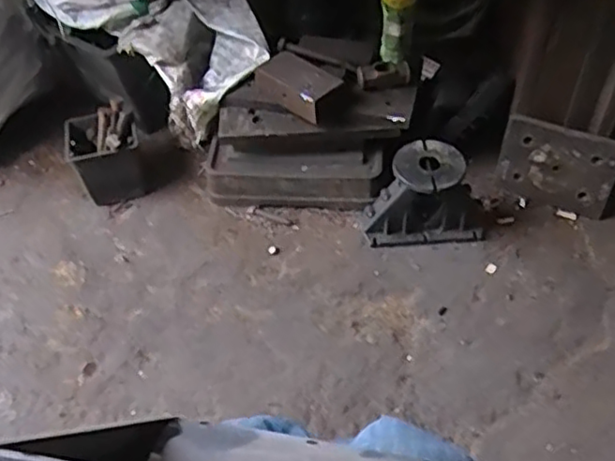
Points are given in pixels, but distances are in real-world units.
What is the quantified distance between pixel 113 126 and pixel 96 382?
0.49m

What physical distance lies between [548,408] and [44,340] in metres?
0.81

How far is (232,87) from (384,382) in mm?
608

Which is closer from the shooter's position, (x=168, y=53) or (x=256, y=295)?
(x=256, y=295)

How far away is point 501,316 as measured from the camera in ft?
3.46

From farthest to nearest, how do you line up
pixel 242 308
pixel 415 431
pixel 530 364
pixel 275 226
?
pixel 275 226 > pixel 242 308 > pixel 530 364 > pixel 415 431

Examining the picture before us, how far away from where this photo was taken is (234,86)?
1229 mm

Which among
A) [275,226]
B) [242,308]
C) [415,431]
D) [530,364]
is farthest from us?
[275,226]

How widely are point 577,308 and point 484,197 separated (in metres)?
0.30

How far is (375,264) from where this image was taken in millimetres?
1143

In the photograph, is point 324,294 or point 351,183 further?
point 351,183

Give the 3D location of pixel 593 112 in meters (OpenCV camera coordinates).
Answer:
(0.488, -0.200, 1.109)

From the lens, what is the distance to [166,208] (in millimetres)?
1270

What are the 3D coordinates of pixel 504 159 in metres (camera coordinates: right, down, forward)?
(0.365, -0.131, 1.206)

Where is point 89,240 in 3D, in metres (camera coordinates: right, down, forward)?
(-0.406, 0.018, 1.228)

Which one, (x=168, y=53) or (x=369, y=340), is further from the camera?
(x=168, y=53)

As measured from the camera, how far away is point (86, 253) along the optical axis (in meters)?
1.20

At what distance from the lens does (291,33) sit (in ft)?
4.74

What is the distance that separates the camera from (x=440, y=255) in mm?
1146

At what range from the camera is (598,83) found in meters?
1.08

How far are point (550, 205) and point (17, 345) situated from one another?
96.9 cm

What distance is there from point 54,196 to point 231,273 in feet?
1.38

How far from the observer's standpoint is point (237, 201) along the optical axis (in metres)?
1.24
